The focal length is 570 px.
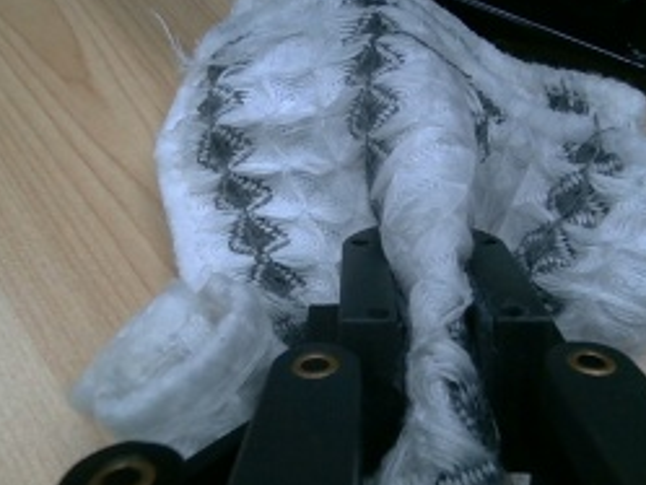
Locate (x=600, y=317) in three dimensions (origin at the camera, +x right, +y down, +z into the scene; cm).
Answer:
(4.7, 1.3, 9.1)

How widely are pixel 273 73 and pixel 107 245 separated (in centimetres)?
5.2

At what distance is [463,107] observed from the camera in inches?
3.74

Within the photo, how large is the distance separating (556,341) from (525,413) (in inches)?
0.42

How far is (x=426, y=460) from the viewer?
7.1cm

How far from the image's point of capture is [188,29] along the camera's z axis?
0.503 feet

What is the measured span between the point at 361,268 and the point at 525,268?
30 millimetres

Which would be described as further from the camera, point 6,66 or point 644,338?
point 6,66

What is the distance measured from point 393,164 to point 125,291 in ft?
0.203

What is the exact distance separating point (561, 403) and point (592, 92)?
76 mm

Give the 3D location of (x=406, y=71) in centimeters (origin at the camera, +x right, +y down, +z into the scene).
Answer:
(1.4, -3.0, 9.6)

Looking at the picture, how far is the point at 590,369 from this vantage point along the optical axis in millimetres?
65

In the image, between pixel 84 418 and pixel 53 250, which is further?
pixel 53 250

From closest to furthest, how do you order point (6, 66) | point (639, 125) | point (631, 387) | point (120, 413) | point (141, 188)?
point (631, 387), point (120, 413), point (639, 125), point (141, 188), point (6, 66)

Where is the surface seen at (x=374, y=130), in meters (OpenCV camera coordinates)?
(0.009, -0.019, 0.095)

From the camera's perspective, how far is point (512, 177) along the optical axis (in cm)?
10.3

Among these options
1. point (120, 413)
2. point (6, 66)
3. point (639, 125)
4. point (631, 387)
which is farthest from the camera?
point (6, 66)

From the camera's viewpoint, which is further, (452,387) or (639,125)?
(639,125)

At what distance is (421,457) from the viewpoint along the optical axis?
0.235 feet

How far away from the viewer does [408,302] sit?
0.085 meters

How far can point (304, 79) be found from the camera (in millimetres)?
103

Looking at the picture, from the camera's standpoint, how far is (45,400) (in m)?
0.109
